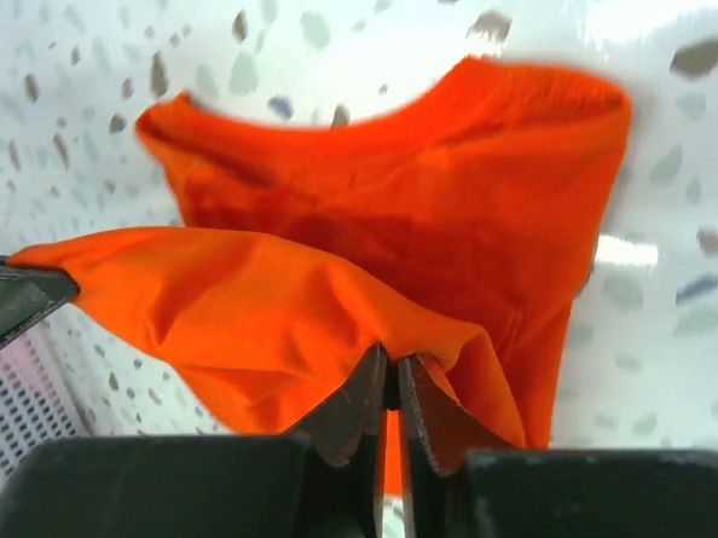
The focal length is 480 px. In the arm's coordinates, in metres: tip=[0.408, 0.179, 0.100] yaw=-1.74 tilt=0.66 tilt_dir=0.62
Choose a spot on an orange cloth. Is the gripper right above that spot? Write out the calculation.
Orange cloth: at (430, 229)
Spot straight below the gripper: (392, 354)
Offset right in the picture ≈ -0.028 m (measured parallel to the ground, though from here the point appears right of the landing spot)
Offset up in the picture ≈ 0.015 m
Picture right, in the arm's axes = (cos(yaw), sin(yaw)) = (cos(-1.74), sin(-1.74)) = (-0.168, -0.986)
Picture up, in the arm's axes = (-sin(yaw), cos(yaw)) = (0.986, -0.168)
Move = offset right * picture right + offset up * picture up = -0.028 * (-0.168, -0.986) + 0.015 * (0.986, -0.168) = (0.019, 0.025) m
New position = tip + move = (0.408, 0.179) + (0.019, 0.025) = (0.427, 0.204) m
Distance to move = sqrt(0.019^2 + 0.025^2) = 0.031 m
Lined up (within 0.02 m)? 0.031 >= 0.02, so no
